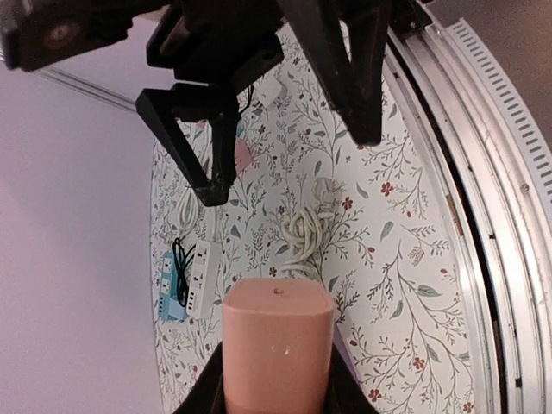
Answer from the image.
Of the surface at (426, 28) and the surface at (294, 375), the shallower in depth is the surface at (294, 375).
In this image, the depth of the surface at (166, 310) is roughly 604 millimetres.
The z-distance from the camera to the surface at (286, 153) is 522 millimetres.
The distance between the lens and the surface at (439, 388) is 274 millimetres.
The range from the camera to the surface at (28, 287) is 476 millimetres.
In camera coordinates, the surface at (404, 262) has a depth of 350 millimetres.
